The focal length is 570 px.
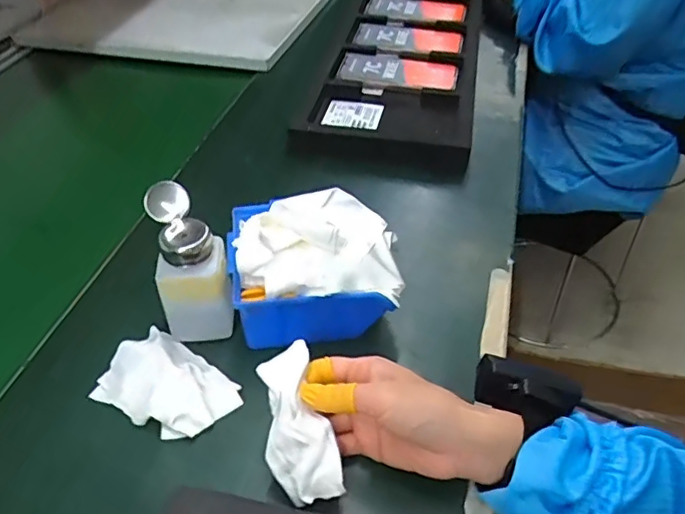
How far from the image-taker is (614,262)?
1.394m

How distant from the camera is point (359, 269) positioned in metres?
0.457

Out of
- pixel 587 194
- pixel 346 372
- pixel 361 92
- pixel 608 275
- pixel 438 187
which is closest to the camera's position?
pixel 346 372

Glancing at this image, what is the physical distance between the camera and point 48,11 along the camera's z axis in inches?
38.30

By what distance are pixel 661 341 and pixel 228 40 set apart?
115.1 cm

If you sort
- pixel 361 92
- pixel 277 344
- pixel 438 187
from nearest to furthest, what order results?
pixel 277 344
pixel 438 187
pixel 361 92

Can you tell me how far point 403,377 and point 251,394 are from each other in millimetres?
134

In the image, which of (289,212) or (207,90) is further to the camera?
(207,90)

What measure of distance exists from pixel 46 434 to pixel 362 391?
0.245 metres

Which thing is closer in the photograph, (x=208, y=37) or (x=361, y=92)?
(x=361, y=92)

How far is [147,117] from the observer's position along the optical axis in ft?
3.197

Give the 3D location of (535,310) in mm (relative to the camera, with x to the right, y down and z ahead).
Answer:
(456, 126, 1343)

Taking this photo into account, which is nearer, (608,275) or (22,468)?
(22,468)

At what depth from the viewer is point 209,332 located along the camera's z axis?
487mm

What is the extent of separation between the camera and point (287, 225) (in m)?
0.453

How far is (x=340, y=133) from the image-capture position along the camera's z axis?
26.19 inches

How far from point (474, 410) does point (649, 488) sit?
0.123 metres

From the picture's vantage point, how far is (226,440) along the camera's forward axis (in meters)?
0.428

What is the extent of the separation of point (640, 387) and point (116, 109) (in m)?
0.918

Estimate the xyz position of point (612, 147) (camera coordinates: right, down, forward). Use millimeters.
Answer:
(434, -176, 916)

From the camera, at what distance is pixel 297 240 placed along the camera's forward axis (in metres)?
0.444

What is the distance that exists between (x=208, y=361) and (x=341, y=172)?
0.945 feet

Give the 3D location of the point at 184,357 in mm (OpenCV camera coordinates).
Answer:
(-130, 82, 468)
